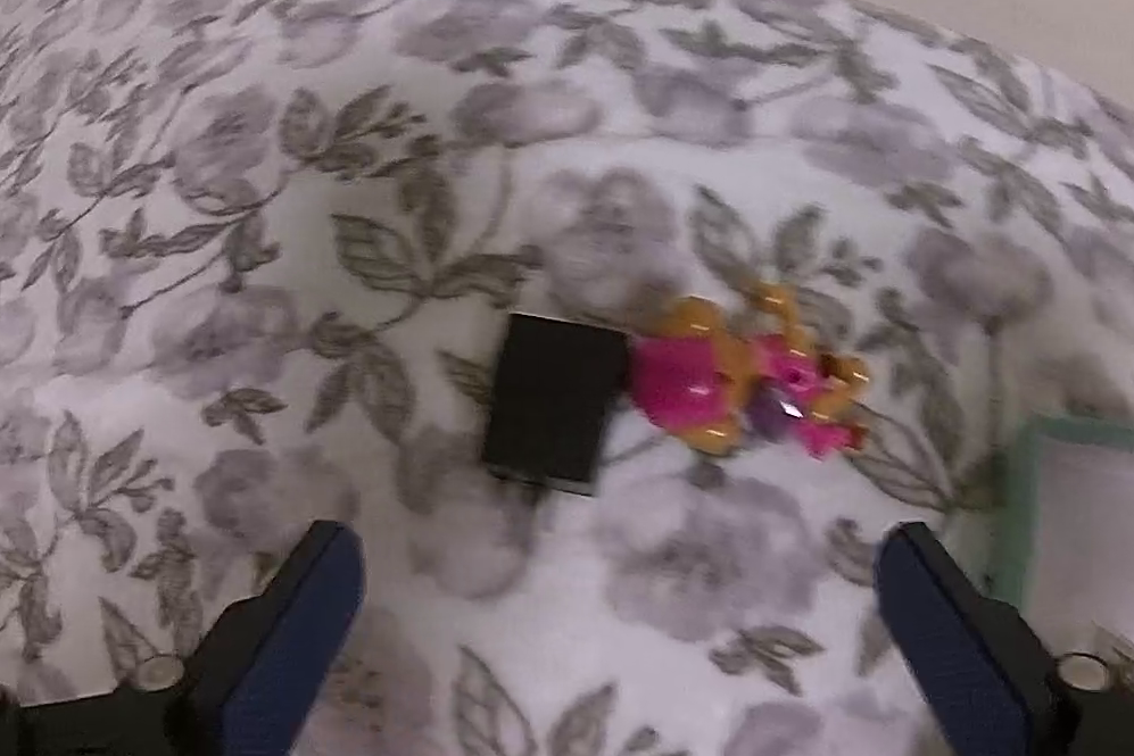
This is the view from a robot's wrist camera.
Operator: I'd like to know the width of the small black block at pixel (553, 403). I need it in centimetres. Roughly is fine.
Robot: 4 cm wide.
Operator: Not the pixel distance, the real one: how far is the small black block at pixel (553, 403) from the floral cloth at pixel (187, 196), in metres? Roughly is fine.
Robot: The distance is about 0.22 m.
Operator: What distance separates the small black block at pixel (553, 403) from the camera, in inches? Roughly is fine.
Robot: Estimated at 9 in.
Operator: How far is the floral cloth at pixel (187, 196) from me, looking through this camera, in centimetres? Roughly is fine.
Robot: Approximately 29 cm.
